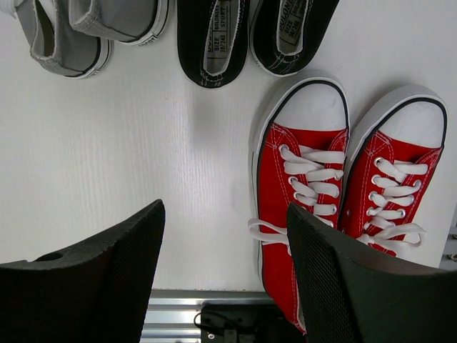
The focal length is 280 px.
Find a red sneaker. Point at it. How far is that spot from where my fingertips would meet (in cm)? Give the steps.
Where the fingertips would meet: pixel (224, 205), depth ≈ 14.9 cm
Red sneaker: pixel (298, 141), depth ≈ 25.7 cm
Forward = object depth - fingertip depth = 25.7 - 14.9 = 10.8 cm
Right of the fingertips ≈ 6.7 cm
Down from the fingertips ≈ -4.6 cm
Total distance = sqrt(forward^2 + right^2 + down^2) = sqrt(10.8^2 + 6.7^2 + (-4.6)^2) = 13.5 cm
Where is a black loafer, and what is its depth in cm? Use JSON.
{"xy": [213, 37], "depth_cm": 21.4}
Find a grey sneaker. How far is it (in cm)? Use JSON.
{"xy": [129, 21], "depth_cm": 22.2}
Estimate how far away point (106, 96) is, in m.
0.281
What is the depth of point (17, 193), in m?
0.308
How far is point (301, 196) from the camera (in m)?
0.266
